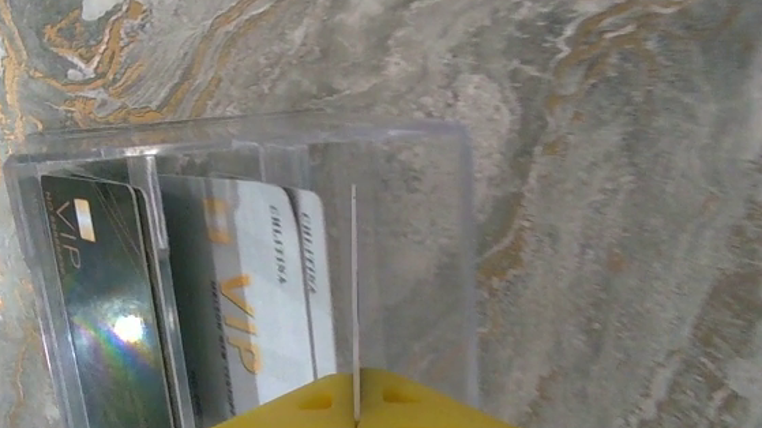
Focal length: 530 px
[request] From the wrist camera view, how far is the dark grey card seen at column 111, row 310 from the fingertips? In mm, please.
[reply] 78 mm
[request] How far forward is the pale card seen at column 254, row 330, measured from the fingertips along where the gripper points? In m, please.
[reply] 0.033 m
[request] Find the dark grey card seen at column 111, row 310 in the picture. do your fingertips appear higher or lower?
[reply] lower
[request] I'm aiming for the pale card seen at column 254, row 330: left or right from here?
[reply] left
